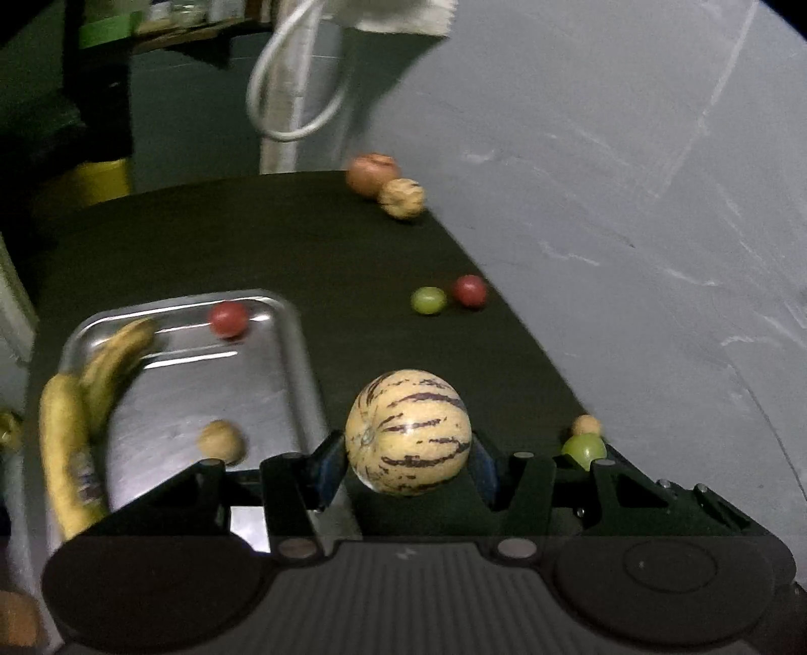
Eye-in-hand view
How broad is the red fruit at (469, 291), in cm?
3.5 centimetres
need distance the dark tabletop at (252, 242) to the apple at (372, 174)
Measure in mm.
169 millimetres
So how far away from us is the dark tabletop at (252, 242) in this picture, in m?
0.356 metres
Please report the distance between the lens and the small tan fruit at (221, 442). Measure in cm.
20.3 centimetres
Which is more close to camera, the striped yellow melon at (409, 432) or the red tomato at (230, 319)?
the striped yellow melon
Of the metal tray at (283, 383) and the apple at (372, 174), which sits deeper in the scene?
the apple
